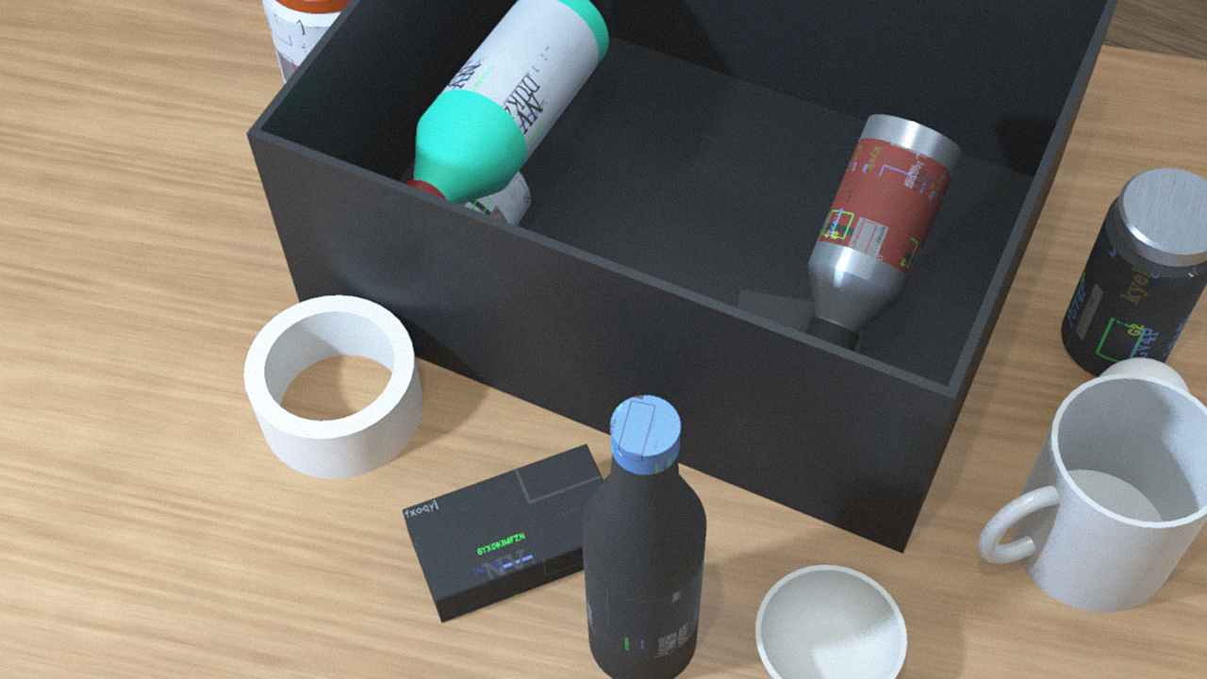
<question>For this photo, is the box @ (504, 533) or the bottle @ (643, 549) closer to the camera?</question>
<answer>The bottle.</answer>
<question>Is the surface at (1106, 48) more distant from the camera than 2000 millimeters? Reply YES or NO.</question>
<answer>NO.</answer>
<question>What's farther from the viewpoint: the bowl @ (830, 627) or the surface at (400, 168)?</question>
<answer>The surface at (400, 168).</answer>
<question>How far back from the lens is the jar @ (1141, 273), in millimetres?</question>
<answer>Around 851 millimeters.</answer>
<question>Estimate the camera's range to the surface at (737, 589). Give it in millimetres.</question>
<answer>Around 873 millimeters.</answer>
